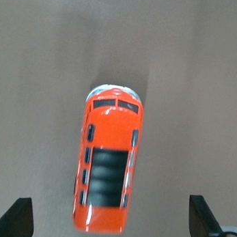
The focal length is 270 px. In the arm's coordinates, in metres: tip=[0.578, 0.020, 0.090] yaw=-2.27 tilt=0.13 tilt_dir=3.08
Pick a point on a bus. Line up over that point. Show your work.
Bus: at (107, 164)
Where the gripper would land: (111, 168)
Offset right in the picture ≈ -0.003 m
Offset up in the picture ≈ 0.003 m
Picture right, in the arm's axes = (cos(yaw), sin(yaw)) = (cos(-2.27), sin(-2.27)) = (-0.644, -0.765)
Picture up, in the arm's axes = (-sin(yaw), cos(yaw)) = (0.765, -0.644)
Move = offset right · picture right + offset up · picture up = -0.003 · (-0.644, -0.765) + 0.003 · (0.765, -0.644) = (0.004, 0.000) m
Goal = tip + move = (0.578, 0.020) + (0.004, 0.000) = (0.582, 0.020) m
Distance to move = √(0.004² + 0.000²) = 0.004 m
Lined up before the move (within 0.02 m)? 0.004 < 0.02, so yes
